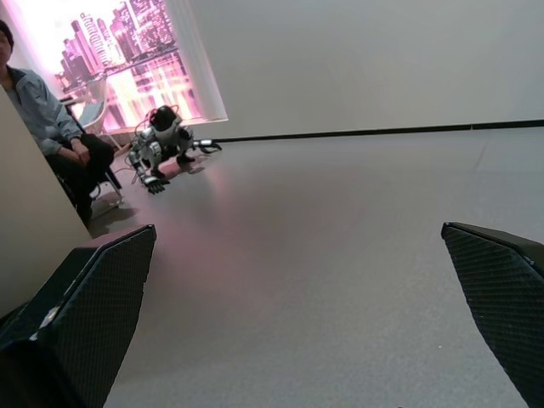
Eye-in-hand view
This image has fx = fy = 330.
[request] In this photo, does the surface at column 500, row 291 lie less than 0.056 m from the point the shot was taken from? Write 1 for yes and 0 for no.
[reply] 0
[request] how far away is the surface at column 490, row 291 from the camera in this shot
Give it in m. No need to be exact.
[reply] 0.09 m
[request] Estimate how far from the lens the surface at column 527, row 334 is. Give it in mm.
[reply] 76 mm
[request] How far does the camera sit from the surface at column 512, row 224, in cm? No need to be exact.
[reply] 96 cm
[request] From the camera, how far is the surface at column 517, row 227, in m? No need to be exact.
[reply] 0.94 m
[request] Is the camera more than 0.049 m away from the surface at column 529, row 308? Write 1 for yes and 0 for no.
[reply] 1
